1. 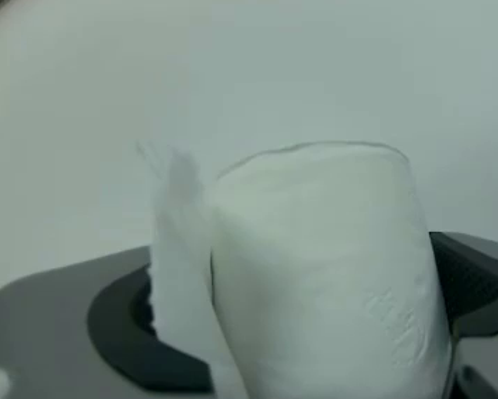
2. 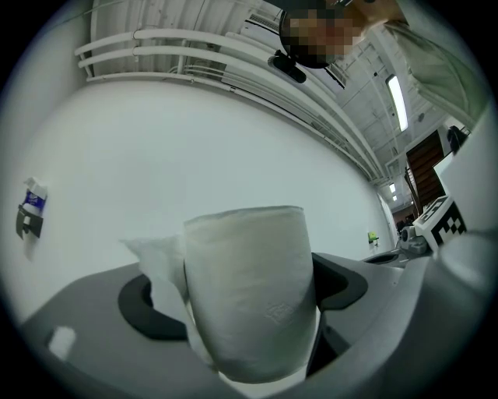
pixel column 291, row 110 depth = 120.2 cm
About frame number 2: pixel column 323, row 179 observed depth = 104.2 cm
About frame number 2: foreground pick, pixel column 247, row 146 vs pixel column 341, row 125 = pixel column 247, row 146
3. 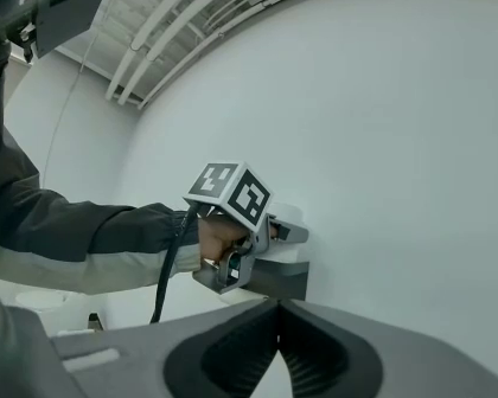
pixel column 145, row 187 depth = 109.4 cm
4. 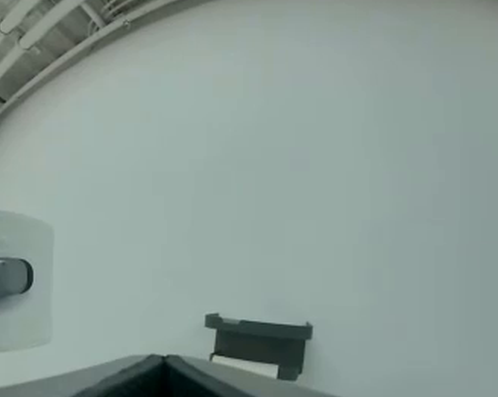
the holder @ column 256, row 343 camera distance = 38.9 cm
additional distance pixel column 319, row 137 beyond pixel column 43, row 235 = 45.2 cm
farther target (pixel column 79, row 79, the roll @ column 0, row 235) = pixel column 79, row 79
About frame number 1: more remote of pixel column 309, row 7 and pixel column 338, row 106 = pixel column 309, row 7
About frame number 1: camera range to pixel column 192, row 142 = 20.5 cm
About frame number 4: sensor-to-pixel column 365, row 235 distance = 46.2 cm
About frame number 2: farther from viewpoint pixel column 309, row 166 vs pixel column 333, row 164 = pixel column 333, row 164
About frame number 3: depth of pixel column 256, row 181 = 21.9 cm
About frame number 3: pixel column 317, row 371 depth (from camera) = 5.8 cm
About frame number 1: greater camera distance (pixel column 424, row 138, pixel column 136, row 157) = pixel column 136, row 157
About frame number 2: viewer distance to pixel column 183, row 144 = 54.3 cm
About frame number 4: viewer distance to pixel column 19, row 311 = 8.5 cm
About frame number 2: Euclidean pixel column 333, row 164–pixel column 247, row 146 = 134.9 cm
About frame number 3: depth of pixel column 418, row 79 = 27.7 cm
